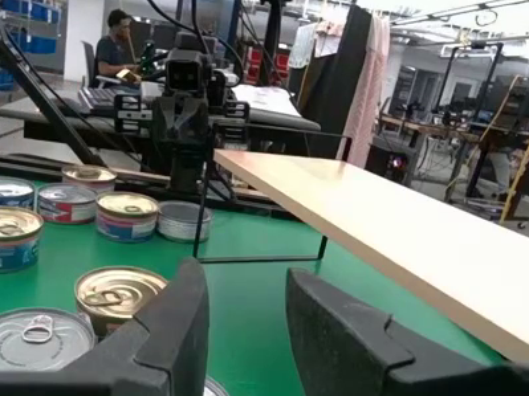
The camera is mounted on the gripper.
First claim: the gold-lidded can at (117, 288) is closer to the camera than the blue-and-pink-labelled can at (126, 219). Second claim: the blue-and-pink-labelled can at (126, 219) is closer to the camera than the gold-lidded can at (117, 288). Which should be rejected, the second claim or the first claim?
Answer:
the second claim
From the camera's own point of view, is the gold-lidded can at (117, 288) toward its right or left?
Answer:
left
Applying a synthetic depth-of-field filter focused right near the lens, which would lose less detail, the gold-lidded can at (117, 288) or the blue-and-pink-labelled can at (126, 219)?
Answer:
the gold-lidded can
